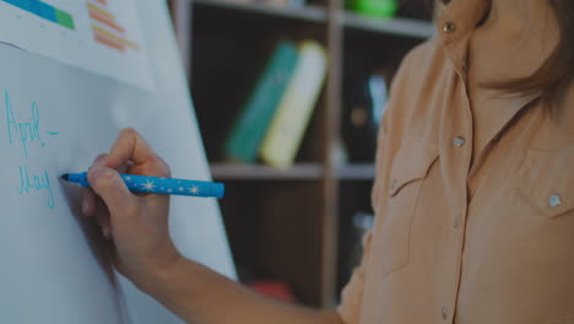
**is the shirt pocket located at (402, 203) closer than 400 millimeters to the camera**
no

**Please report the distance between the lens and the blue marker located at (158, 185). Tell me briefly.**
Roughly 669 millimeters.

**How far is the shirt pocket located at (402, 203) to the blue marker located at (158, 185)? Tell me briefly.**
Around 227 millimeters.

